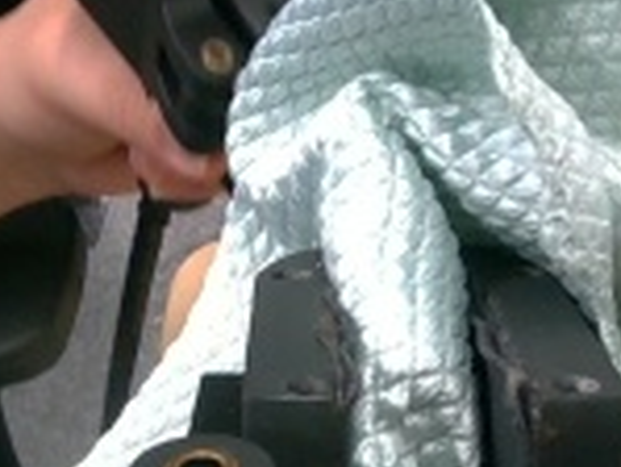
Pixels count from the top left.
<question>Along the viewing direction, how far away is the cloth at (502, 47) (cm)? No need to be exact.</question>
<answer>~9 centimetres.</answer>
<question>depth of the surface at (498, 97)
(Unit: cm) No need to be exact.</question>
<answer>~9 centimetres.</answer>
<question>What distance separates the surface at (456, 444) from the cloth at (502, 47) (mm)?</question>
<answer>~39 millimetres.</answer>
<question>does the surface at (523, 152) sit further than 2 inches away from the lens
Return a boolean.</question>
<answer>True</answer>
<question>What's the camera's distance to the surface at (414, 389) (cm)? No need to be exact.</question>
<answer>~8 centimetres.</answer>
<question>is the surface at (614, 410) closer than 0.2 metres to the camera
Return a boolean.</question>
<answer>True</answer>
